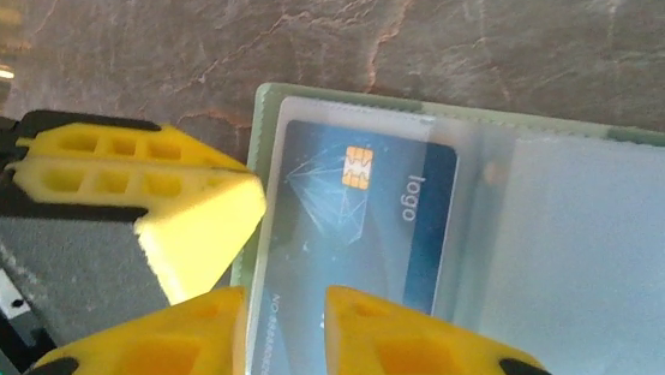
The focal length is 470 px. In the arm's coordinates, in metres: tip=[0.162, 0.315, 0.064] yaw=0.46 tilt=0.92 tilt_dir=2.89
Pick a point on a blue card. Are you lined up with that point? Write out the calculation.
Blue card: at (361, 196)
Where the gripper would land if lowered straight down: (396, 277)
Offset right in the picture ≈ -0.011 m
Offset up in the picture ≈ 0.021 m
Picture right, in the arm's axes = (cos(yaw), sin(yaw)) = (cos(0.46), sin(0.46)) = (0.896, 0.444)
Picture up, in the arm's axes = (-sin(yaw), cos(yaw)) = (-0.444, 0.896)
Move = offset right * picture right + offset up * picture up = -0.011 * (0.896, 0.444) + 0.021 * (-0.444, 0.896) = (-0.019, 0.014) m
New position = tip + move = (0.162, 0.315) + (-0.019, 0.014) = (0.143, 0.329) m
Distance to move = sqrt((-0.019)^2 + 0.014^2) = 0.024 m
Lined up (within 0.02 m)? 0.024 >= 0.02, so no
